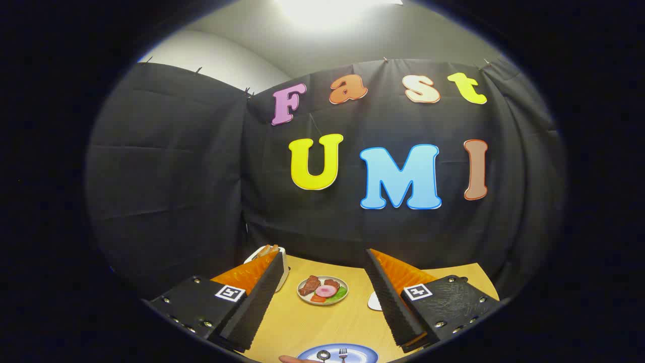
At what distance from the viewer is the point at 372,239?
68.8 centimetres

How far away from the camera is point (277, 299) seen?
471mm

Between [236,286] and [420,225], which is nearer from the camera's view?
[236,286]

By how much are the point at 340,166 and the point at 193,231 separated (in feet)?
2.871

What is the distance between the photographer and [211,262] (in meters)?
0.713

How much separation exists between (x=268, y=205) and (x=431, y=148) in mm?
891

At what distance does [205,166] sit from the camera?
0.745 metres

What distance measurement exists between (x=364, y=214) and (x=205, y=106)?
112.8 centimetres

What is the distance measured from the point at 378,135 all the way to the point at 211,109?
3.193 ft

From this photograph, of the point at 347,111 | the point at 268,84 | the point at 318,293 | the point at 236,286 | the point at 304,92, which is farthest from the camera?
the point at 268,84

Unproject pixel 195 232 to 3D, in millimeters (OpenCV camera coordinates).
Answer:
(-714, 279, 661)

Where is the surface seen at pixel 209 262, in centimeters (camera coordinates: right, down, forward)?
(-68.9, 50.3, 69.7)

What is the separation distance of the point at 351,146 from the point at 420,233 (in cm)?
52.6

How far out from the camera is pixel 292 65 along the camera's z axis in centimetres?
154.0

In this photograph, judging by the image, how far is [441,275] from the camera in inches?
20.46

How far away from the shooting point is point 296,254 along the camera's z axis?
2.852ft

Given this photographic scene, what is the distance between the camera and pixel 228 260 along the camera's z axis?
0.826 m

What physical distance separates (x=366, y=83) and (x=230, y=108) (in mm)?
869

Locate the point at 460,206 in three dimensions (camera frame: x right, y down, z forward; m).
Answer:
(0.566, 0.089, 0.524)

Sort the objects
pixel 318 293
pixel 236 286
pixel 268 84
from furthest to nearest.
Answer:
1. pixel 268 84
2. pixel 318 293
3. pixel 236 286

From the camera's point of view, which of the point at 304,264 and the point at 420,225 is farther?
the point at 304,264

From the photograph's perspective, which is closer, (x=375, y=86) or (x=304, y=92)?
(x=375, y=86)

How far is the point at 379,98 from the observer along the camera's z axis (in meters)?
0.623
